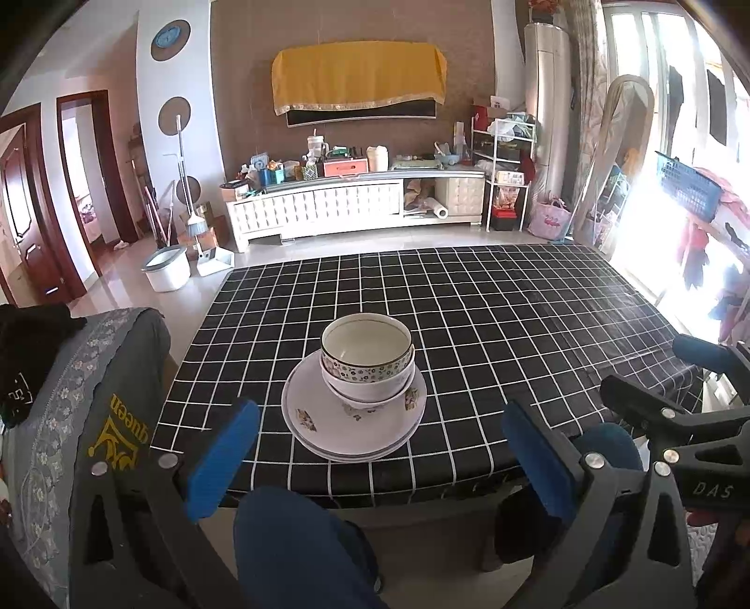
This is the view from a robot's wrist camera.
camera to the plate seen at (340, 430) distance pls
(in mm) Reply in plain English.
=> The camera sees the plate seen at (340, 430) at a depth of 335 millimeters.
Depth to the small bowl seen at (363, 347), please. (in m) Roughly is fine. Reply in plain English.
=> The distance from the camera to the small bowl seen at (363, 347) is 0.33 meters.
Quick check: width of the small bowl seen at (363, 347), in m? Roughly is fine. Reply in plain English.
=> A gripper closing on the small bowl seen at (363, 347) needs an opening of about 0.10 meters.
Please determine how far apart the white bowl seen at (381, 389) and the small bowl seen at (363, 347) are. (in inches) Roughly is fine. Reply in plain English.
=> The distance separating the white bowl seen at (381, 389) and the small bowl seen at (363, 347) is roughly 2 inches.
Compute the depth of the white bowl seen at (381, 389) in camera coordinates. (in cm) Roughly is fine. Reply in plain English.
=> The camera sees the white bowl seen at (381, 389) at a depth of 30 centimeters.
